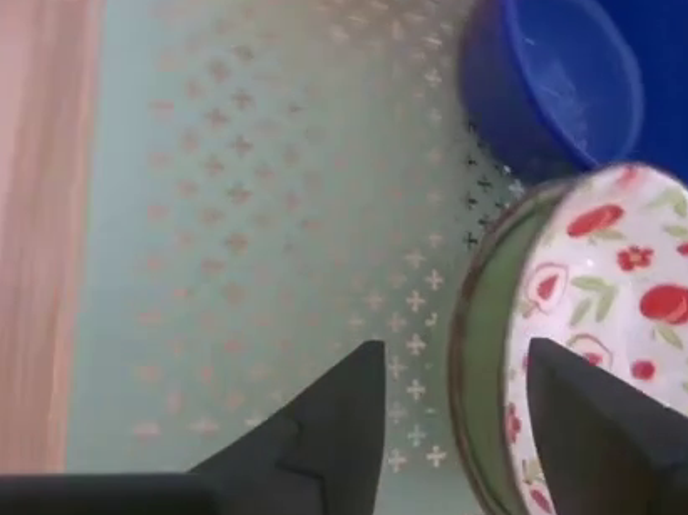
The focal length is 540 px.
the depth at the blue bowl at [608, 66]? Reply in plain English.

The range from the camera to the blue bowl at [608, 66] is 0.237 meters.

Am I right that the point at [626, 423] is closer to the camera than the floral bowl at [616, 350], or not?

Yes.

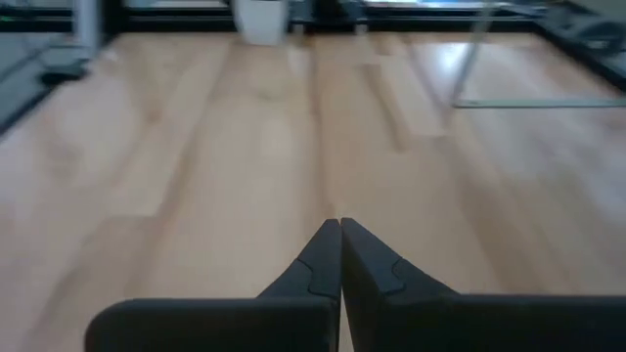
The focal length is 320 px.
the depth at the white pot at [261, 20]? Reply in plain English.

The range from the camera to the white pot at [261, 20] is 0.473 meters.

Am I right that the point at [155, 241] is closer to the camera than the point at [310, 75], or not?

Yes.

